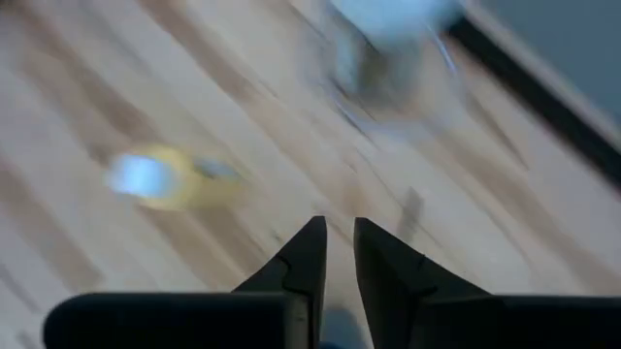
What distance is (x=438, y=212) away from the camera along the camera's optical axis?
0.347 meters

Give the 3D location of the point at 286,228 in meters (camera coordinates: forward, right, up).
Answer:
(0.363, -0.028, -0.060)

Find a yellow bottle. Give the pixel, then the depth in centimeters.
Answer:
(156,176), 21.1 centimeters

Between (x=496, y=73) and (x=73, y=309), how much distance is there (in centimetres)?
41.3

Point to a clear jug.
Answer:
(383,58)

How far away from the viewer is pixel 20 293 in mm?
390

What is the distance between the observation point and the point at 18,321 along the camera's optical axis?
388 millimetres

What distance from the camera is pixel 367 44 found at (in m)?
0.348

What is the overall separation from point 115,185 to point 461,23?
0.451 meters

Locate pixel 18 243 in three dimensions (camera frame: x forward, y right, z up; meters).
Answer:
(0.394, -0.369, -0.085)

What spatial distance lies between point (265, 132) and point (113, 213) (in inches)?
8.43

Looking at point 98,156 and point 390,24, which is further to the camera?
point 98,156

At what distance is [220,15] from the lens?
1.265 feet

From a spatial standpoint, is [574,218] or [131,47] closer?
[574,218]

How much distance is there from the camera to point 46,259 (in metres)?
0.390

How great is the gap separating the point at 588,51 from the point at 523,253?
230 millimetres

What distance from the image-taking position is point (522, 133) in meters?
0.343

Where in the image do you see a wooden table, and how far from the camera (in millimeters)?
(117,88), 393 millimeters

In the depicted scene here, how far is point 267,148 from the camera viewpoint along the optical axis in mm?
371

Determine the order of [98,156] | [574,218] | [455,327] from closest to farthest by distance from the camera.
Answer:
[455,327] → [574,218] → [98,156]
